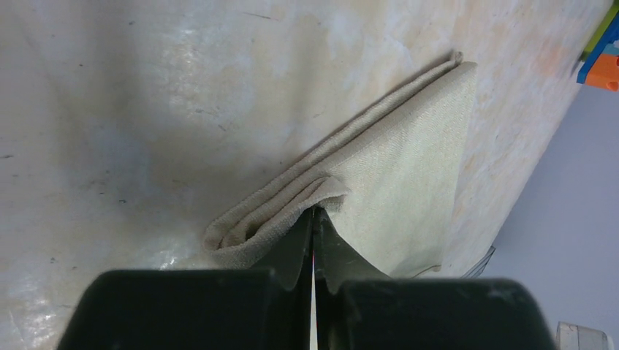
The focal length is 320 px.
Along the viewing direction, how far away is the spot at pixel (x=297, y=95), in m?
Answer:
0.123m
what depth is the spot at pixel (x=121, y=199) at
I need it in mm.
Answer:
95mm
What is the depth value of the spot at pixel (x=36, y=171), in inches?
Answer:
3.0in
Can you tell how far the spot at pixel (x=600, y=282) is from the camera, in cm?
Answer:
61.9cm
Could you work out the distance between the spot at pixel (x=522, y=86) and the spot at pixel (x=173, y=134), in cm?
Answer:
35.0cm
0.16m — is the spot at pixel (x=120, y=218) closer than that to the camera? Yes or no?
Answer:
yes
